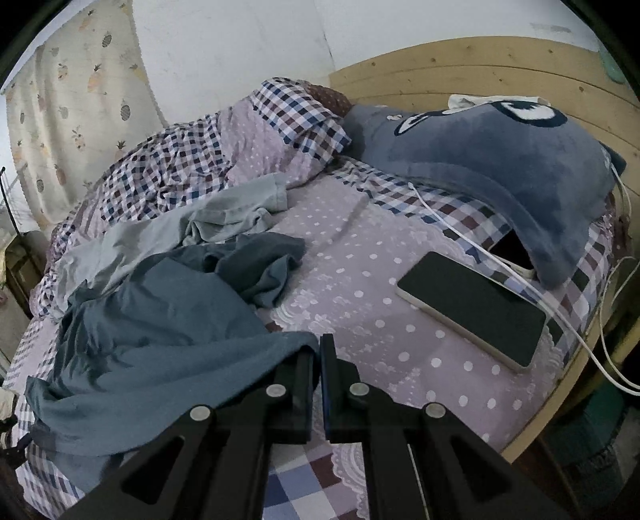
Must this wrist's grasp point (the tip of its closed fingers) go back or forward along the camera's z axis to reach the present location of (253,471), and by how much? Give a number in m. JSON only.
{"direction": "back", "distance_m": 0.084}

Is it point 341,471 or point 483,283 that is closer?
point 341,471

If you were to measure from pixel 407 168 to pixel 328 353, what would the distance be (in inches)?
18.79

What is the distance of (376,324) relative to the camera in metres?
0.22

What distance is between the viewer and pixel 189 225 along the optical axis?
1.582 ft

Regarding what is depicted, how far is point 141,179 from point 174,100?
587 mm

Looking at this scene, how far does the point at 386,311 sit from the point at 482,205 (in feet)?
0.87

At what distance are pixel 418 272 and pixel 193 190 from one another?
0.72 m

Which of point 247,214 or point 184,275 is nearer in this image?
point 184,275

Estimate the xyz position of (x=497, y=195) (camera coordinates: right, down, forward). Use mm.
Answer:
(232, -105, 239)

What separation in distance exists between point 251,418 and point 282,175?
58.8 centimetres

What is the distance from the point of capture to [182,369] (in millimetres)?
181

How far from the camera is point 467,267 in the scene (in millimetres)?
242

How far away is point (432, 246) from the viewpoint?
28.4cm

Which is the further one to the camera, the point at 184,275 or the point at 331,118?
the point at 331,118

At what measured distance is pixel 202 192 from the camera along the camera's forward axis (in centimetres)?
68.6

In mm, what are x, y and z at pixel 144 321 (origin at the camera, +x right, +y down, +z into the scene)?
(-217, 56, 255)

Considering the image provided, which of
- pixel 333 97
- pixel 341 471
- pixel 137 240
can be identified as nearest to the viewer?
pixel 341 471

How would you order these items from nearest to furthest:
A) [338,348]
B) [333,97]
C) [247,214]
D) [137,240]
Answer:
1. [338,348]
2. [247,214]
3. [137,240]
4. [333,97]

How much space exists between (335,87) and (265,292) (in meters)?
1.38

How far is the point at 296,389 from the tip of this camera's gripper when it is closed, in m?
0.05

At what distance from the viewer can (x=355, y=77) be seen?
0.90 meters

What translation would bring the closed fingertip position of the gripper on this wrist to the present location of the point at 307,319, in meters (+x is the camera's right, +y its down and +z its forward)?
(-0.009, 0.004, 0.107)

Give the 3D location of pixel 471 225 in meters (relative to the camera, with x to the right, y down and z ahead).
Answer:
(0.222, -0.075, 0.297)

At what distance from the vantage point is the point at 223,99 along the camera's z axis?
986 mm

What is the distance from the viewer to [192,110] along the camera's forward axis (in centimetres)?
95.8

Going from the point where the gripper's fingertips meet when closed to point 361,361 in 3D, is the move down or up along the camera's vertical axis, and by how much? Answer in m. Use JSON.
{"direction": "down", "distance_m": 0.032}
